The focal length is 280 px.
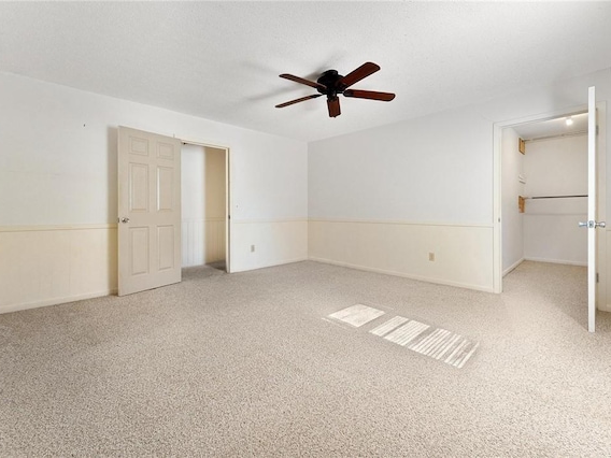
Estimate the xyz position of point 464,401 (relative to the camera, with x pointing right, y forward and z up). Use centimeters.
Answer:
(79, 142, -86)

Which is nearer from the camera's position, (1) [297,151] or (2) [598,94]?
(2) [598,94]

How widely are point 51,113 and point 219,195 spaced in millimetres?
2814

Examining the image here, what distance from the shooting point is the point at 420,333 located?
87.3 inches

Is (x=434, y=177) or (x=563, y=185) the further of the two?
(x=563, y=185)

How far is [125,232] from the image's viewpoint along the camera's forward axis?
3.11 meters

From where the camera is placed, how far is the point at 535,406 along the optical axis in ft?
4.59

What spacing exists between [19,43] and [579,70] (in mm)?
4871

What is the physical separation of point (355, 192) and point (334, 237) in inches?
35.6

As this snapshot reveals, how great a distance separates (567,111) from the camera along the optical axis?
9.58 ft

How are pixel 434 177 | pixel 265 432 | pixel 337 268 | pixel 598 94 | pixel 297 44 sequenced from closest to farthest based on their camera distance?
pixel 265 432
pixel 297 44
pixel 598 94
pixel 434 177
pixel 337 268

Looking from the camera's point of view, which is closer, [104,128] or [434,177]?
[104,128]

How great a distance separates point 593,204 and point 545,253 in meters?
4.06

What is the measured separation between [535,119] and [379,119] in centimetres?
177

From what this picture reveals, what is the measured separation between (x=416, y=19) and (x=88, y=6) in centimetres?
220

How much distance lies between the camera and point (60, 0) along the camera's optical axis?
1.72m

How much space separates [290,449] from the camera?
3.64 ft

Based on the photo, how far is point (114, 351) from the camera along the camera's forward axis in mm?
1861

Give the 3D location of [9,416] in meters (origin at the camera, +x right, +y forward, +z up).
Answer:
(-1.37, 1.24, -0.87)

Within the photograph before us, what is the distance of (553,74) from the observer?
2.80 metres

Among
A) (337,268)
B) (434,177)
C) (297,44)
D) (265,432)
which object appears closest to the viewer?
(265,432)

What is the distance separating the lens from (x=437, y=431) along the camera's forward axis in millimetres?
1226

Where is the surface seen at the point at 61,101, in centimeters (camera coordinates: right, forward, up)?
(-256, 283, 134)
